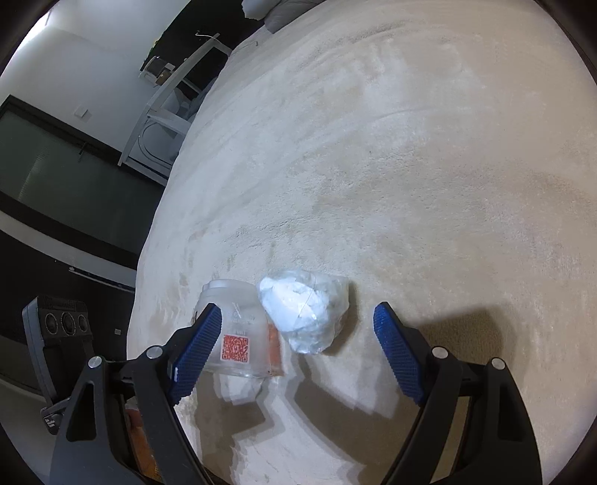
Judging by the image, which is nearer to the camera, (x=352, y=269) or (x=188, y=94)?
(x=352, y=269)

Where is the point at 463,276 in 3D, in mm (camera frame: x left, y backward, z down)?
(-99, -108, 17)

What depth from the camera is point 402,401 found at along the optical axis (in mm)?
103

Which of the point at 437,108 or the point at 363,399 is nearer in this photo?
the point at 363,399

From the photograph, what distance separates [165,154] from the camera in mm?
1272

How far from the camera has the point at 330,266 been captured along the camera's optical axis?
0.554 ft

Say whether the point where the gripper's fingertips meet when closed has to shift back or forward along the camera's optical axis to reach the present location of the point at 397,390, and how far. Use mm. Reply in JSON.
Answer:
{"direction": "back", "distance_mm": 21}

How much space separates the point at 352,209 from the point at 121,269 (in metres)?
1.435

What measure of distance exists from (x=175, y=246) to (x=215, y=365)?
288 mm

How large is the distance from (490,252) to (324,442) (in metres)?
0.177

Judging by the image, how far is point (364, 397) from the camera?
120 mm

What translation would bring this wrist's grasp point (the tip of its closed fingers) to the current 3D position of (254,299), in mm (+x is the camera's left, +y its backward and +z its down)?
(34, -48, 4)

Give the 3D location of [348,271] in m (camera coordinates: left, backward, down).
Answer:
(-0.037, -0.157, 0.017)

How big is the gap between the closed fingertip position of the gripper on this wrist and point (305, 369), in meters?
0.060

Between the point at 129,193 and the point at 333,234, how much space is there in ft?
5.083

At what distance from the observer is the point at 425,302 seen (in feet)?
0.383

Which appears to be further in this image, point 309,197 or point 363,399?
point 309,197

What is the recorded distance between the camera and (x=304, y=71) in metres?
0.295

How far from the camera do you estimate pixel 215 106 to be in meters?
0.611

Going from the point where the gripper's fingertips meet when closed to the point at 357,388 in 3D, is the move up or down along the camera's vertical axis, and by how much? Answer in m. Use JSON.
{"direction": "down", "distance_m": 0.056}

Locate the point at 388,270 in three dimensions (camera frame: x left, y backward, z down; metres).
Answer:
(-0.059, -0.137, 0.014)

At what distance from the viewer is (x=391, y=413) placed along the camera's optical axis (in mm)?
105

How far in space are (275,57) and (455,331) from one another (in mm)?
678

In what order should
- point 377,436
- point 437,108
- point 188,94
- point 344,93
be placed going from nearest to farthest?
point 377,436 < point 437,108 < point 344,93 < point 188,94

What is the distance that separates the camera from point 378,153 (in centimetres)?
16.3

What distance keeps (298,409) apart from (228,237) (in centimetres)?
20.1

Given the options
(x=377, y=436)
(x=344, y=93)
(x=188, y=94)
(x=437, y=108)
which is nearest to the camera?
(x=377, y=436)
